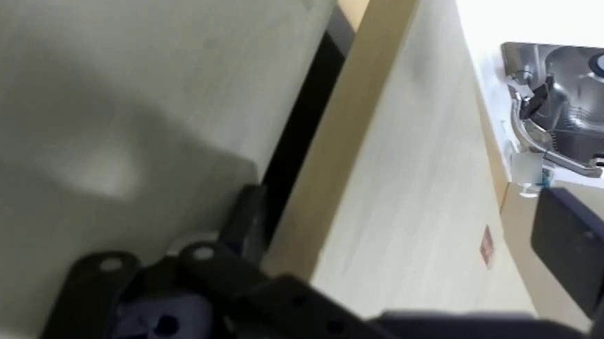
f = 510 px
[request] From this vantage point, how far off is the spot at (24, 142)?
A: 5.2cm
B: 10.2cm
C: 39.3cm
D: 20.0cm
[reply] B
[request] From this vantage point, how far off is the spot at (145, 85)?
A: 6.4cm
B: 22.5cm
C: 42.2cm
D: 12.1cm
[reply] D
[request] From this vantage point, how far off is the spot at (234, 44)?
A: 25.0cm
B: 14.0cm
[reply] B
